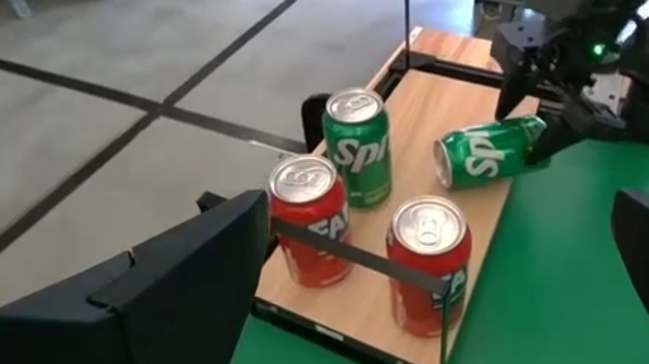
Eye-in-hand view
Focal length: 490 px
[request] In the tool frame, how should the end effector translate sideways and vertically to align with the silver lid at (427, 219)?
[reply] You'd move 1.2 cm to the right and 13.6 cm down.
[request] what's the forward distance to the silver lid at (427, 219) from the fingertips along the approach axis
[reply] About 22.5 cm.
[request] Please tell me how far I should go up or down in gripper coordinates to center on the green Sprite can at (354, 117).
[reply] It's 9.3 cm down in the gripper's frame.
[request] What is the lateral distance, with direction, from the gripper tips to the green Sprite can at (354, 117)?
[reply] About 5.2 cm to the left, I think.
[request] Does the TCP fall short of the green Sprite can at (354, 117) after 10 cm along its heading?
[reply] yes
